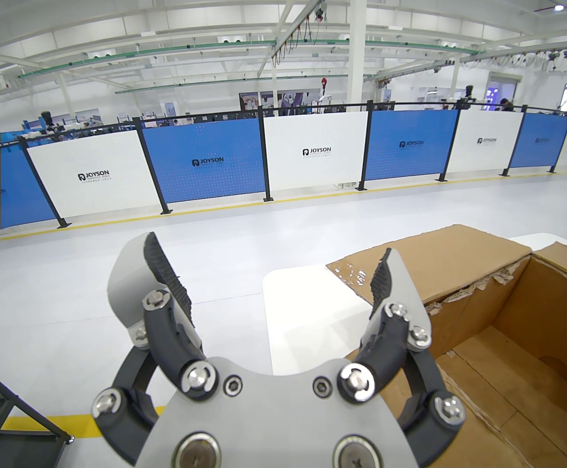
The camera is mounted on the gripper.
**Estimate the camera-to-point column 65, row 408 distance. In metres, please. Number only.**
0.87

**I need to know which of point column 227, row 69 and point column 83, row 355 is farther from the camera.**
point column 227, row 69

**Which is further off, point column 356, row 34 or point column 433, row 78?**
point column 433, row 78

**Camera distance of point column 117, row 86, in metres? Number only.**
7.56

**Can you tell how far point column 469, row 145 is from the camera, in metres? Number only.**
3.07

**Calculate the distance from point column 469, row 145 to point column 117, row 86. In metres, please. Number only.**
10.99

